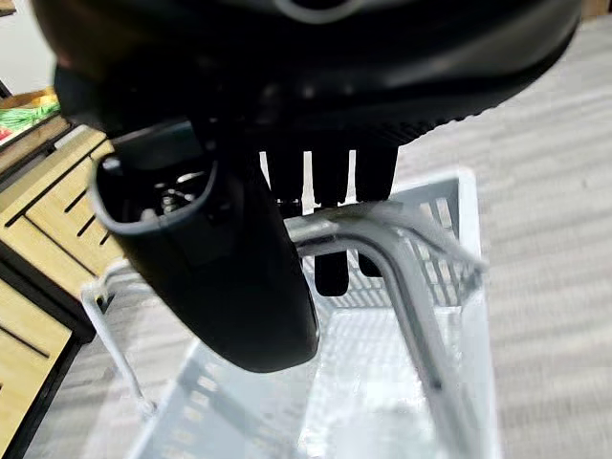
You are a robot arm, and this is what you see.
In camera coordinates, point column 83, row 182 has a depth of 48.3 inches.
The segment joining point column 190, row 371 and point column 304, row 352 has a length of 11.1 inches.
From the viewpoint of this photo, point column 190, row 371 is 12.2 inches away.
